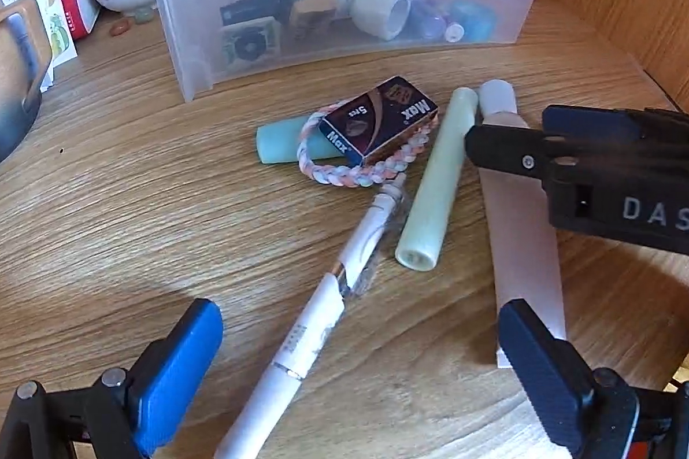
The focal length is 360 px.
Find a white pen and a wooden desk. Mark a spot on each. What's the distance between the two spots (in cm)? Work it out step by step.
White pen: pixel (297, 345), depth ≈ 10.4 cm
Wooden desk: pixel (72, 247), depth ≈ 12.3 cm
Difference in the image plane ≈ 11.6 cm
Depth difference = 12.3 - 10.4 = 1.9 cm
Distance = √(difference in the image plane² + depth difference²) = √(11.6² + 1.9²) = 11.8 cm
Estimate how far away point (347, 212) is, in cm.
14.7
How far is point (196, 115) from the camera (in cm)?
17.6
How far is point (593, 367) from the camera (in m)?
0.11
